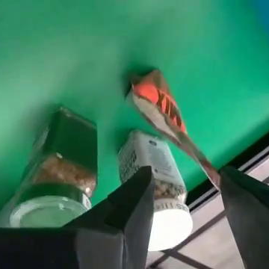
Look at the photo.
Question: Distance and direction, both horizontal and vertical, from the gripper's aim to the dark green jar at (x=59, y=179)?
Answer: 8 cm to the left and 2 cm down.

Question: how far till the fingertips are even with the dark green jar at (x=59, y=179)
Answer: About 3 cm.

